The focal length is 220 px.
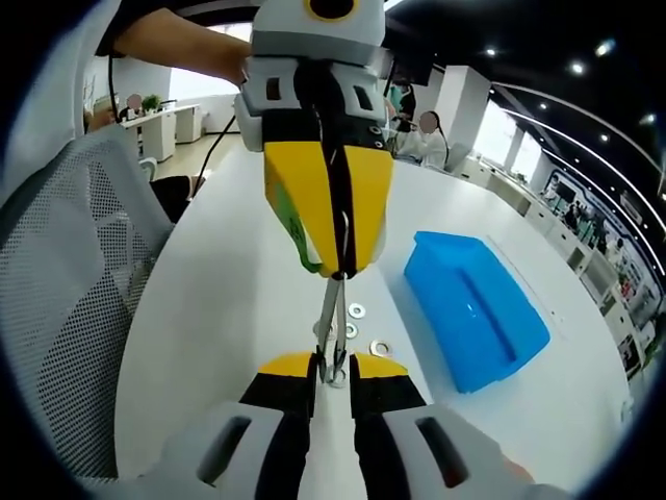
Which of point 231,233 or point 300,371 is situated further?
point 231,233

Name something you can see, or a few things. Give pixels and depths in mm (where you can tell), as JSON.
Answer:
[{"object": "white worktop", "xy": [229, 313], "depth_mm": 160}, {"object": "blue container", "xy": [475, 313]}]

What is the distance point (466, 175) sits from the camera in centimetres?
282.0

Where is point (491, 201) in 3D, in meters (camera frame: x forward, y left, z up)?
(0.714, -0.639, 0.217)

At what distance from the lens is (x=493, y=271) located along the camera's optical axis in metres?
0.224

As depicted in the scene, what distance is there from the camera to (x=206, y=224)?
0.238 meters

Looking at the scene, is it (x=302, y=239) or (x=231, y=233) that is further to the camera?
(x=231, y=233)

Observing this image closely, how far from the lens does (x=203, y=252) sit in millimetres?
203

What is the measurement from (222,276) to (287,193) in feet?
0.504

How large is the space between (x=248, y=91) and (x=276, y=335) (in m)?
0.160

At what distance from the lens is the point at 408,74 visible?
126.6 cm

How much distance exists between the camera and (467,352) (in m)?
0.141

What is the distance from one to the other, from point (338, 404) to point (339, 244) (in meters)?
0.117

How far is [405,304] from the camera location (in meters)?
0.209

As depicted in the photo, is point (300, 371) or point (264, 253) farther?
point (264, 253)

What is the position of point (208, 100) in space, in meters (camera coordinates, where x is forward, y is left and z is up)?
(2.871, 2.377, 2.903)

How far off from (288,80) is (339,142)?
4.8 cm

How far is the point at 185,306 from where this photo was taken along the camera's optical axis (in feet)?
0.495
